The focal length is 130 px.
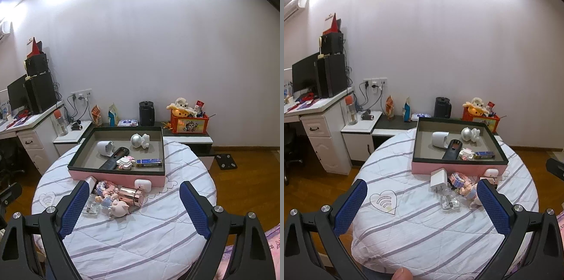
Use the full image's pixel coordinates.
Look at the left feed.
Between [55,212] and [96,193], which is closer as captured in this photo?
[55,212]

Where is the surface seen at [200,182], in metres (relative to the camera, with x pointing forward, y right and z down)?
(0.338, 0.175, 0.119)

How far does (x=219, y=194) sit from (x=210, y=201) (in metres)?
0.968

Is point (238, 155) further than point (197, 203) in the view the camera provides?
Yes

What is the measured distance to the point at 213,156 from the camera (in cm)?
108.4

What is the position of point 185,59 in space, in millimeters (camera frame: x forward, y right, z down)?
(995, 415, -728)

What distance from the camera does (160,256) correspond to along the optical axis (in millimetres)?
184

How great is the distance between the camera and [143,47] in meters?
0.965

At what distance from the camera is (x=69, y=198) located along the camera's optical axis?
7.7 cm

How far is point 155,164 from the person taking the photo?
1.314ft

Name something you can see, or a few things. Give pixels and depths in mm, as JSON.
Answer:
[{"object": "orange toy crate", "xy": [188, 124], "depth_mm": 1088}, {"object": "white earbud case", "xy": [143, 185], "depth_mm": 314}, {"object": "pink block toy", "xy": [124, 162], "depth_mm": 384}, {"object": "scale", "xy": [226, 162], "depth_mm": 1317}, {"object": "black kettle", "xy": [146, 113], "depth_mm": 1155}, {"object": "blue packet", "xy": [149, 162], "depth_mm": 398}]

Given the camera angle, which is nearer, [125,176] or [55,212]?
[55,212]

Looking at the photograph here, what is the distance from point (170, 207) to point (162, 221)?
0.142 ft

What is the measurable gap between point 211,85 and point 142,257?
138.5cm

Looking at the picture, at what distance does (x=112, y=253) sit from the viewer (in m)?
0.193

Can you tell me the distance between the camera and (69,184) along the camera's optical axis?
352 millimetres

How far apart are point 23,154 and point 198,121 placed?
2.446 m

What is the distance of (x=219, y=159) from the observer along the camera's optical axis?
136.2 cm
